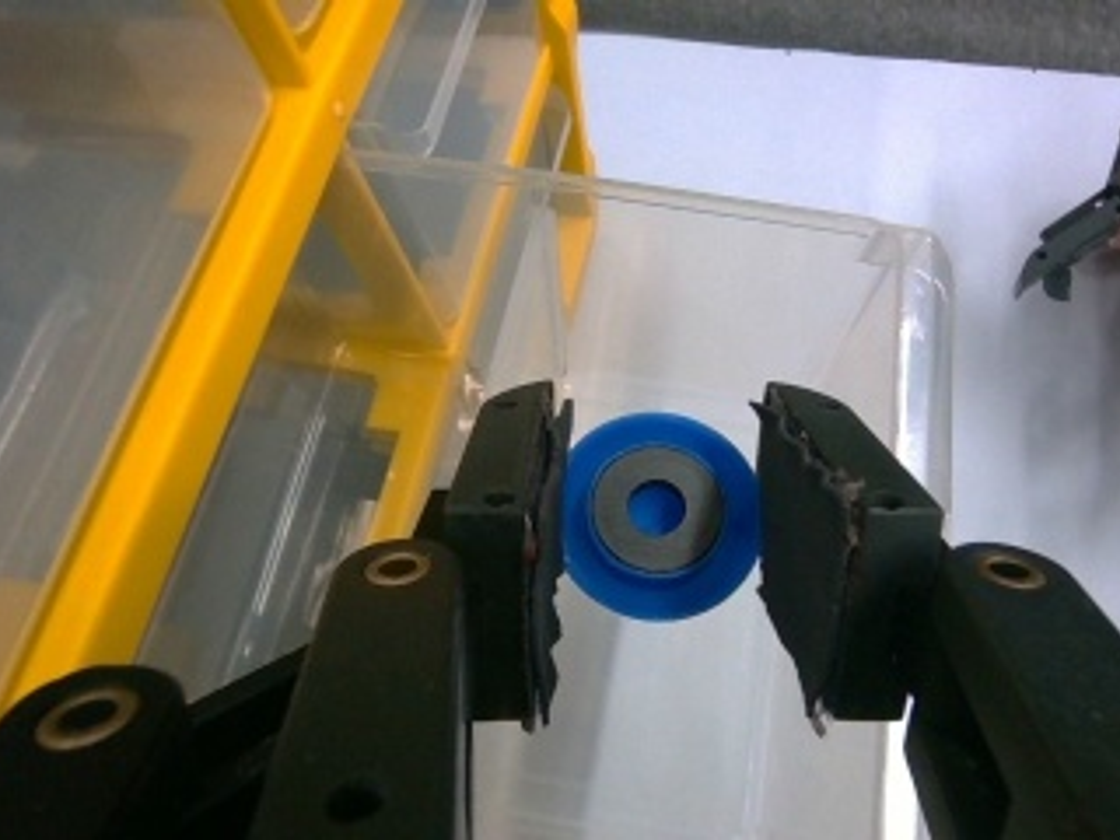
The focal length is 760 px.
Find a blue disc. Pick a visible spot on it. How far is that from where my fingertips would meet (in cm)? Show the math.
Where the fingertips would meet: at (652, 471), depth ≈ 11.4 cm
Blue disc: at (652, 586), depth ≈ 8.7 cm
Forward = object depth - fingertip depth = 8.7 - 11.4 = -2.7 cm
Right of the fingertips ≈ -0.2 cm
Down from the fingertips ≈ 1.2 cm
Straight-line distance = √(forward² + right² + down²) = √((-2.7)² + (-0.2)² + 1.2²) = 3.0 cm
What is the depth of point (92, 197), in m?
0.103
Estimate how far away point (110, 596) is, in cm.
10.5
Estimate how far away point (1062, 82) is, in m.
0.390
